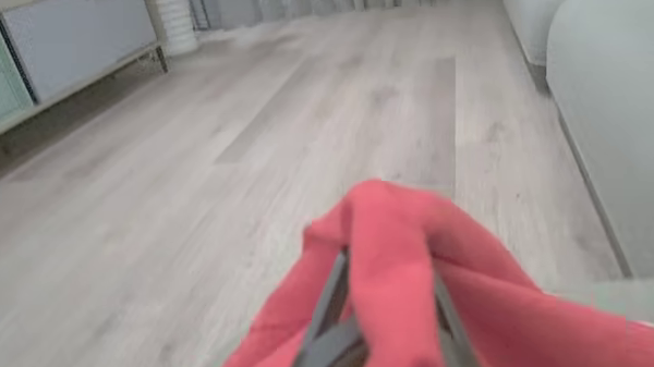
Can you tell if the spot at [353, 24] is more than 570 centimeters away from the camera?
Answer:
No.
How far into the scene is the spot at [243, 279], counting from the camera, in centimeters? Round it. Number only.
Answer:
108
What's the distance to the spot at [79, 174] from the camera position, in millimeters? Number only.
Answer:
1760
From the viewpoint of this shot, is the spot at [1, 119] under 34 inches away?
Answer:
No.
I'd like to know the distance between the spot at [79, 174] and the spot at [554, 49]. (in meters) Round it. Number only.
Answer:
1.45
